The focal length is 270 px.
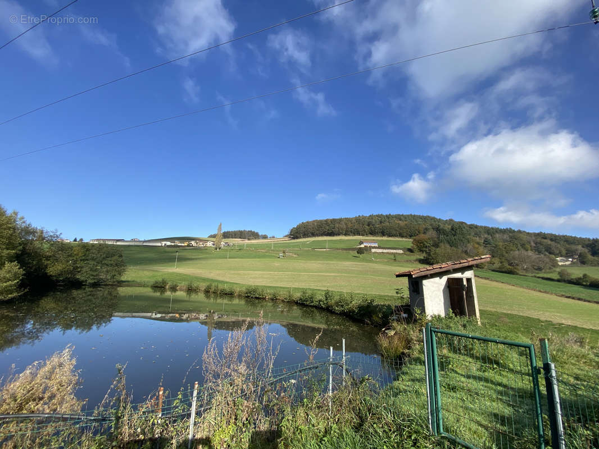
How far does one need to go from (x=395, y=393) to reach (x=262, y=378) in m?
3.24

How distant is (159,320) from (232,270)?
29391mm

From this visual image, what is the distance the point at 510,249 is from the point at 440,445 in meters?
77.3

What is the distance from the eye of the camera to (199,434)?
427 cm

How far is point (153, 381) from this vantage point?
368 inches

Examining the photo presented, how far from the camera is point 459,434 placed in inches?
159

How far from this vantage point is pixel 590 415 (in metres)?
5.25

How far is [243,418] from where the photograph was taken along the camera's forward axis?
14.3 feet

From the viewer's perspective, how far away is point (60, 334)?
1551cm

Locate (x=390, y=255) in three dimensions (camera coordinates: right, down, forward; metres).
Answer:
(24.03, 8.11, 71.38)

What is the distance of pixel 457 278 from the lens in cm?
1394

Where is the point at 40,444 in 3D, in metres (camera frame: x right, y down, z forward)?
(-4.22, 3.60, 4.39)

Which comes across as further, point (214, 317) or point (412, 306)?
point (214, 317)

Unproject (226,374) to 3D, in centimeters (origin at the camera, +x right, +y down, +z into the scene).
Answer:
(-161, 328, 591)

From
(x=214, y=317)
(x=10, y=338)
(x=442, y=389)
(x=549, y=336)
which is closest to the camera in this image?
(x=442, y=389)

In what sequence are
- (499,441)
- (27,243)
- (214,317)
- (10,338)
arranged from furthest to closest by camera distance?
(27,243) → (214,317) → (10,338) → (499,441)

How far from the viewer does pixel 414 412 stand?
4555 millimetres

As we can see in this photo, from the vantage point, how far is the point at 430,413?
400 cm

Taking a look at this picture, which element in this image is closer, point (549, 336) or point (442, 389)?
point (442, 389)

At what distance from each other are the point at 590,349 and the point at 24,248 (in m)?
48.5

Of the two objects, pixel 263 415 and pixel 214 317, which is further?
pixel 214 317

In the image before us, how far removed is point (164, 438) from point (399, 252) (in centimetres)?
7548

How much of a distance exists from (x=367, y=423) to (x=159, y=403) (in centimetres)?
347
